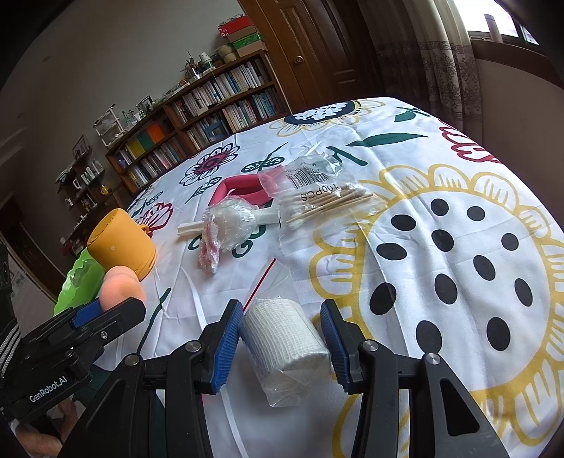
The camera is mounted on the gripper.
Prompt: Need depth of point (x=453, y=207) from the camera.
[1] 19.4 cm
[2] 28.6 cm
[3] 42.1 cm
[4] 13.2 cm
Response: 4

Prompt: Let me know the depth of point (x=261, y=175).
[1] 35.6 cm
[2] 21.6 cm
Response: 2

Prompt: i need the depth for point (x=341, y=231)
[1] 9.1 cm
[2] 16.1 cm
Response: 2

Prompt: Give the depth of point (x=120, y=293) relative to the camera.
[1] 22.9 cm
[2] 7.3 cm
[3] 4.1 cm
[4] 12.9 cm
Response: 4

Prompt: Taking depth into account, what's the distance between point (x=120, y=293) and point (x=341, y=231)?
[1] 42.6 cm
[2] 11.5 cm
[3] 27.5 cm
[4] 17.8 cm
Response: 4

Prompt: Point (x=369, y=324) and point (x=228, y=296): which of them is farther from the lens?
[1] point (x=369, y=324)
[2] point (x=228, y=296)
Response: 2

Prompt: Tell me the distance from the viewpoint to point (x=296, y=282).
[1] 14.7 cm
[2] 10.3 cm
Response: 1

